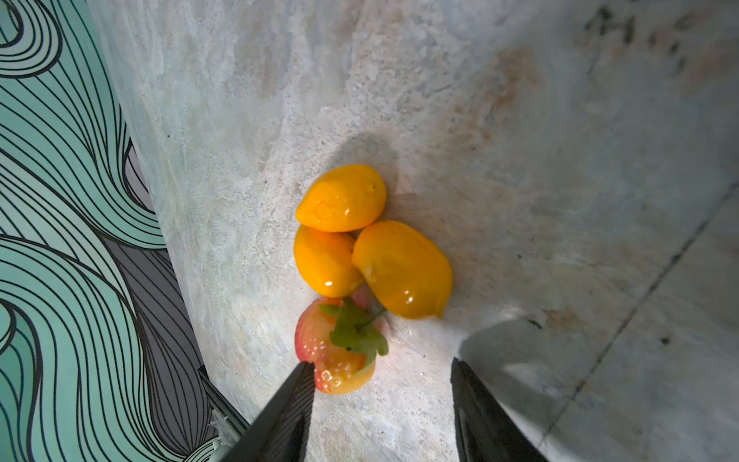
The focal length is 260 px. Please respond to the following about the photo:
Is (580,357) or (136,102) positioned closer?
(580,357)

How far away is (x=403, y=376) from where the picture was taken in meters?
0.121

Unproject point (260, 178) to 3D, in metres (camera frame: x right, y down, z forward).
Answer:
(-0.072, -0.028, 0.157)

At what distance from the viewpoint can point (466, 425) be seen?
8.5 cm

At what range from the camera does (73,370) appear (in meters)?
0.335

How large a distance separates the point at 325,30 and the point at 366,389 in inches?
6.28

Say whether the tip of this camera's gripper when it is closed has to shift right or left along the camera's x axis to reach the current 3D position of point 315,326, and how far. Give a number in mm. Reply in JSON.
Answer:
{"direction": "left", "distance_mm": 25}

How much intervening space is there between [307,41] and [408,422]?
16.7cm

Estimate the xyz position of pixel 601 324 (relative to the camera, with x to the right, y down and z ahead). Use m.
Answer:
(0.057, 0.024, 0.067)

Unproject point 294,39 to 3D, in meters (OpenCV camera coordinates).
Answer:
(-0.037, -0.075, 0.110)

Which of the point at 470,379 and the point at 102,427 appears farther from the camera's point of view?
the point at 102,427

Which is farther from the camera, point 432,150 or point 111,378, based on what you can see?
point 111,378

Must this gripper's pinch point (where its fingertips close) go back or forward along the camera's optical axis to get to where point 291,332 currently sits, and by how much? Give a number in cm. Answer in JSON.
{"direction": "forward", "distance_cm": 8.8}

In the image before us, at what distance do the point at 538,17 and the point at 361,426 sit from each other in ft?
0.622

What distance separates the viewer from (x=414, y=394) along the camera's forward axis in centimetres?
11.9

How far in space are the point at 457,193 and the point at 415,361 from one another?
72mm

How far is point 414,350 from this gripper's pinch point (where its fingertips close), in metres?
0.024

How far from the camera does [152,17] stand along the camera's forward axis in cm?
19.7

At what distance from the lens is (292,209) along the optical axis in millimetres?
143

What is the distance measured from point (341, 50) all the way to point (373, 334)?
4.09 inches

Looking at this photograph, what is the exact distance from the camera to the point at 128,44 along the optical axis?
0.245m

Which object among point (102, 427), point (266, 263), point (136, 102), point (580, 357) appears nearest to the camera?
point (580, 357)

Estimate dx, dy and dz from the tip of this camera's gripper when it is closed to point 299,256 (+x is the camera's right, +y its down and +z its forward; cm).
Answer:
(-3.3, -3.9, 1.7)

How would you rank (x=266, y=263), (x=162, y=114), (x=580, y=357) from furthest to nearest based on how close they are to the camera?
(x=162, y=114)
(x=266, y=263)
(x=580, y=357)

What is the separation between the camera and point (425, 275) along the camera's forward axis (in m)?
0.077

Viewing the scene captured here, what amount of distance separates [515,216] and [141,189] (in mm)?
495

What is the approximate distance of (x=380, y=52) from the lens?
87mm
